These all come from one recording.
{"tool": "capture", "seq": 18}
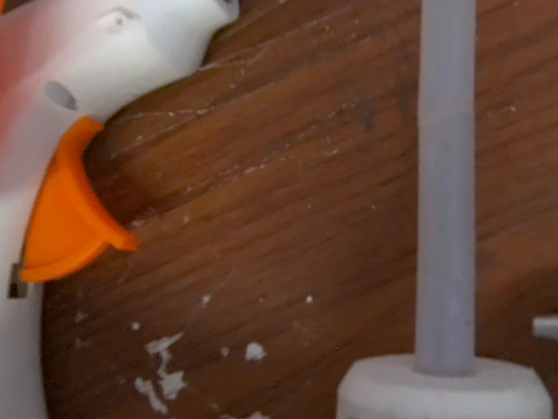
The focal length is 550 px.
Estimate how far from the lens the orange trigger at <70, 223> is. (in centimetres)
15.6 centimeters
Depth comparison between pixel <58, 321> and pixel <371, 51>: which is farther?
pixel <58, 321>
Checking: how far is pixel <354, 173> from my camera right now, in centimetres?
13.8 centimeters
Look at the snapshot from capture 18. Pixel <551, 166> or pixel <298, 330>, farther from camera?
pixel <298, 330>
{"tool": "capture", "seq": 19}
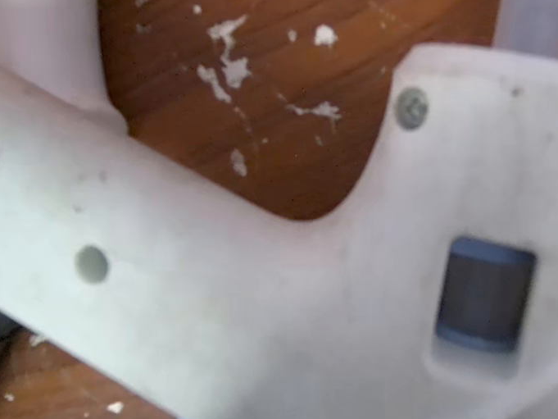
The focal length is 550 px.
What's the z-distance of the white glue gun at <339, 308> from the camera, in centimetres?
8.3 centimeters
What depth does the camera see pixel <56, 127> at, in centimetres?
10.2 centimeters
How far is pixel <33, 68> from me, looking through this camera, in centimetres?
13.7 centimeters
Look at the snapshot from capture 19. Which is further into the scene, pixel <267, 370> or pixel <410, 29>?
pixel <410, 29>
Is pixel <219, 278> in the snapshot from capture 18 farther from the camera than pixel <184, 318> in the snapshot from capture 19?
yes
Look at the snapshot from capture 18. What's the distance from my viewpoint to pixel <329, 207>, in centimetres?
14.0 centimeters
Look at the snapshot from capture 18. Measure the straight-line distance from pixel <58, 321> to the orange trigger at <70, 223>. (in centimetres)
3.0 centimeters
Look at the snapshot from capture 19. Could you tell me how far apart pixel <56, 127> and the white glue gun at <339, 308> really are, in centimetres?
5.7 centimeters
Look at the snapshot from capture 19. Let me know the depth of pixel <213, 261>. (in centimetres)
9.0 centimeters
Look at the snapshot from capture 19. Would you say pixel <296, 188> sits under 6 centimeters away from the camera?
no
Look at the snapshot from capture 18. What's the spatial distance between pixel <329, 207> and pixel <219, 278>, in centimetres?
3.5 centimeters
